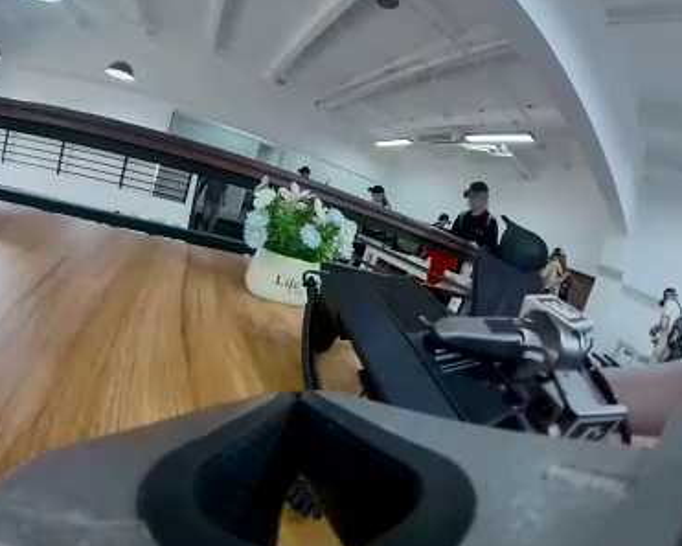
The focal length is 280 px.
What's the camera's distance to pixel x=453, y=109? Roughly is fine. Tell me briefly. -> Depth: 4.06 m.
Which object has the greater depth, pixel x=368, y=28 or pixel x=339, y=344? Tell me briefly. -> Looks like pixel x=368, y=28.
Please report the distance between the lens and pixel x=59, y=182. Roughly is fine. Tell me briefly. -> Its depth is about 3.31 m.
What distance is pixel x=502, y=388 from the camera at? Roughly is fine. Tell me briefly. -> Its depth is about 0.21 m.
